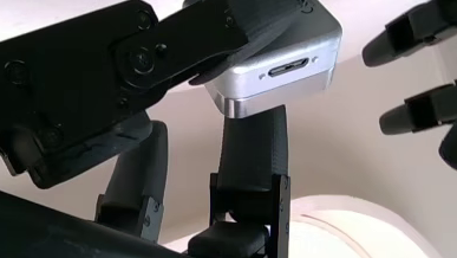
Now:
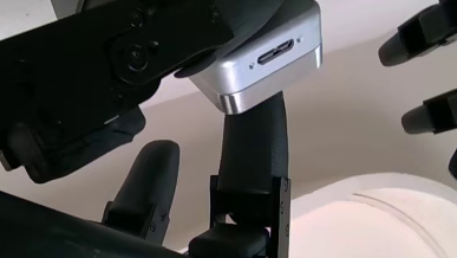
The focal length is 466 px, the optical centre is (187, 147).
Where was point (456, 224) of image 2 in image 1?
[397, 248]
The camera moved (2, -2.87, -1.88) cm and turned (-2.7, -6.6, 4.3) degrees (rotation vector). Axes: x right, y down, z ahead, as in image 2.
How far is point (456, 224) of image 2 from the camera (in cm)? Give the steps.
Same point in image 1: (397, 248)
Lens distortion: small
Corrected for the turn = (397, 248) rotated by (2.7, 6.6, -4.3) degrees = (470, 212)
Disparity in x = 470 - 456 = 14 px
Pixels from centre = 470 - 187 = 283 px
Depth = (focal length · move right - pixels from centre · move ahead) / disparity = (466 · 2 - 283 · (-1.88)) / 14 = (932 - (-532.04)) / 14 = 1464.04 / 14 = 104.6 cm
